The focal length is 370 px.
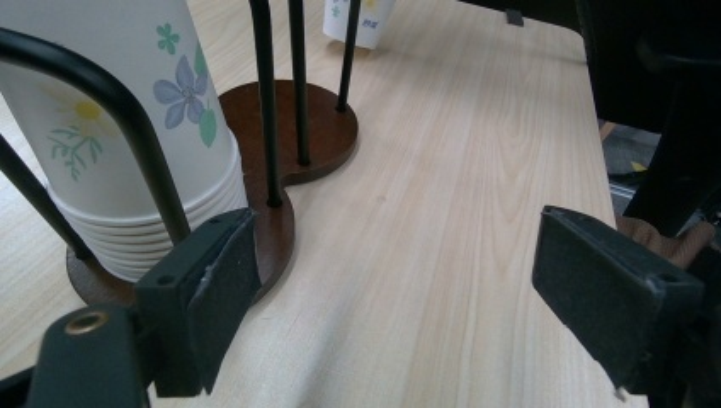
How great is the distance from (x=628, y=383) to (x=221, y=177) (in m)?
0.14

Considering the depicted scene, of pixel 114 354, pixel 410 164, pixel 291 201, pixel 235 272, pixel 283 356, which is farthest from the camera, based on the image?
pixel 410 164

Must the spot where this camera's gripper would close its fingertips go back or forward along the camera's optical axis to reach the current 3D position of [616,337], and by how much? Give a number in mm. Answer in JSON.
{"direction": "back", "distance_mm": 44}

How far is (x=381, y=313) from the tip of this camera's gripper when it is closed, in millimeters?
82

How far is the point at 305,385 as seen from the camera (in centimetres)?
15.5

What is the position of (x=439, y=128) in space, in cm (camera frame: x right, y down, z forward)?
(6.2, -6.0, 29.1)

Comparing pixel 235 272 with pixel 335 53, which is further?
pixel 335 53

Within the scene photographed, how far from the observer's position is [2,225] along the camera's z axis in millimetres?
189

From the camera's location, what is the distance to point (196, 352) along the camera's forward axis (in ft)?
0.21

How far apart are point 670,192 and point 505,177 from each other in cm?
29.8

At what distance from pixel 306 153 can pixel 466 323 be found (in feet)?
0.43

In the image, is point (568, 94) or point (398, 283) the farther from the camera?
point (568, 94)

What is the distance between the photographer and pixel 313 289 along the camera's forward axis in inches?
7.30

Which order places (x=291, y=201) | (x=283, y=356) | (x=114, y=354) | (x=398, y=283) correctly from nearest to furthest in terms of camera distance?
1. (x=114, y=354)
2. (x=283, y=356)
3. (x=398, y=283)
4. (x=291, y=201)

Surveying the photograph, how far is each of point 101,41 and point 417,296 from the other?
162 millimetres

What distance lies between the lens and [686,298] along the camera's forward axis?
6.0 centimetres

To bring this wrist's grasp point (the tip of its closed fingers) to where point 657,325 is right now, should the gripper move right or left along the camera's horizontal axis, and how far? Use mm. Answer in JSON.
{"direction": "right", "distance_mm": 41}

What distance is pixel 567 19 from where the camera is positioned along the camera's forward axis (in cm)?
48.2

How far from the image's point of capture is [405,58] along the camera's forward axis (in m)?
0.36

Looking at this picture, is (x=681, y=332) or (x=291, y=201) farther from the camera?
(x=291, y=201)

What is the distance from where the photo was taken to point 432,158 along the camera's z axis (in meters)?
0.27

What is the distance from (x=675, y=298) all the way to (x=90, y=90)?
0.380ft

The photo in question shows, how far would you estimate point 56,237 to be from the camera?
0.19 m

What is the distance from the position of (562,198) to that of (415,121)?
120 mm

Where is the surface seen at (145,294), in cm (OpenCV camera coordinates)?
(-3.6, 1.5, 6.2)

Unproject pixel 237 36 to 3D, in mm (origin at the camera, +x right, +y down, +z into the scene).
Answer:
(-119, -162, 354)

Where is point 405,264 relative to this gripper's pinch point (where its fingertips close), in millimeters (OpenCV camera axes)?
(15, 25, 89)
